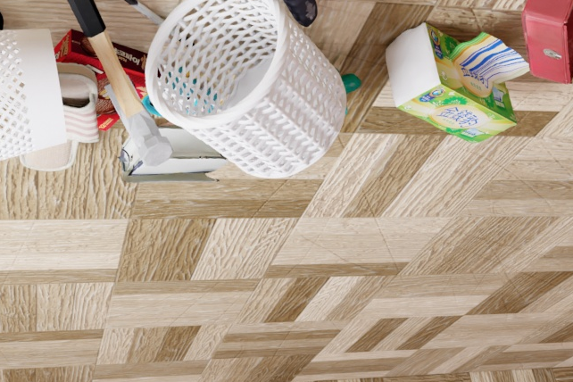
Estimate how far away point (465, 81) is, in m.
1.066
